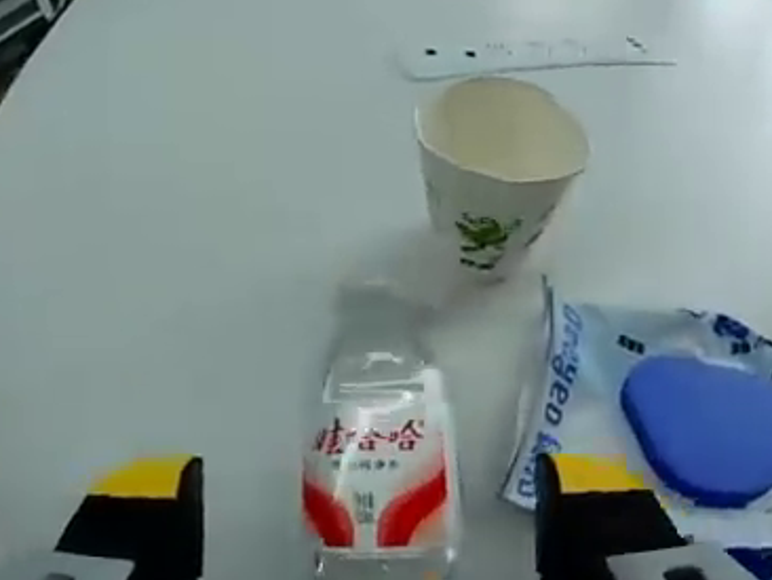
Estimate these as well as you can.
If the gripper picked up the paper cup, would it bring it closer to the camera or farther from the camera to place it at the white power strip?
Answer:
farther
is a 1.4 inches opening between the fingers too small for the paper cup? Reply YES or NO.
Answer:
YES
Is the blue disc to the left or right of the paper cup in the image?
Answer:
right
Picture-wise, does getting the blue disc to the paper cup require moving it down or up?
Answer:
up
